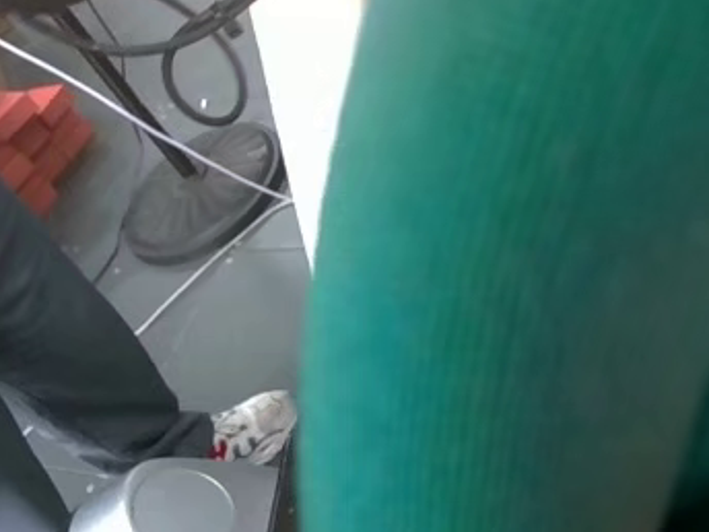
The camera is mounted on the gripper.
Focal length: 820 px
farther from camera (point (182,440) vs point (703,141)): Point (182,440).
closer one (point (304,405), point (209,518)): Point (304,405).
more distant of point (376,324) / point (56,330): Point (56,330).
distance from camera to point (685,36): 47 millimetres.
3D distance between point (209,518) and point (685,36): 408 millimetres.
